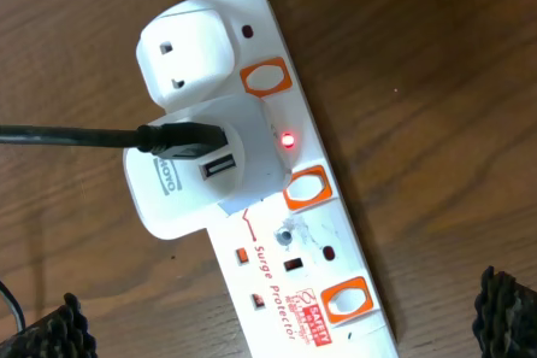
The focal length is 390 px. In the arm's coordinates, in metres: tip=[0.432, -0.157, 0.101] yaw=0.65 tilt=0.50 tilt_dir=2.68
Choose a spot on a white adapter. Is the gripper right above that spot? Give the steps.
White adapter: pixel (213, 56)
Spot straight below the gripper: (314, 261)
Offset right in the image ≈ -0.046 m
Offset up in the image ≈ 0.094 m
Image right, in the arm's axes = (cos(yaw), sin(yaw)) = (cos(0.65), sin(0.65)) = (0.796, 0.605)
Image up, in the arm's axes = (-sin(yaw), cos(yaw)) = (-0.605, 0.796)
Move = offset right * image right + offset up * image up = -0.046 * (0.796, 0.605) + 0.094 * (-0.605, 0.796) = (-0.093, 0.047) m
New position = tip + move = (0.432, -0.157) + (-0.093, 0.047) = (0.339, -0.110) m
Length of the move = sqrt((-0.093)^2 + 0.047^2) = 0.104 m
Lined up (within 0.02 m)? 0.104 >= 0.02, so no
